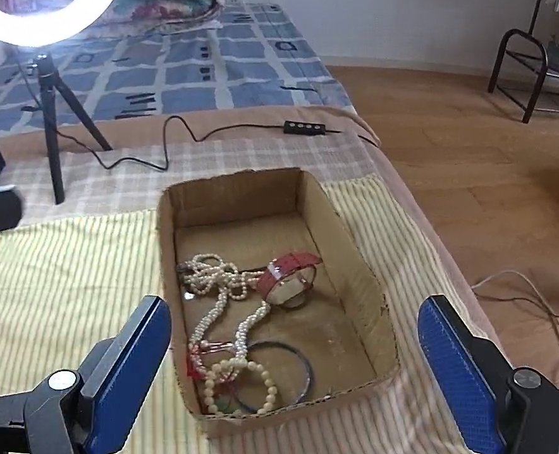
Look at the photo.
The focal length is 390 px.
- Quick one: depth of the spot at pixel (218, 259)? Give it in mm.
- 406 mm
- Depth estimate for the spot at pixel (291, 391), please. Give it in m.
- 0.309 m
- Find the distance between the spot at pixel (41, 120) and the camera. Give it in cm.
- 64.4 cm
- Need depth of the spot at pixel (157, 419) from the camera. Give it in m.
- 0.288 m
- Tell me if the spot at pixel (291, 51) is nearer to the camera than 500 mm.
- no
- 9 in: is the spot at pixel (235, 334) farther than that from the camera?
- yes
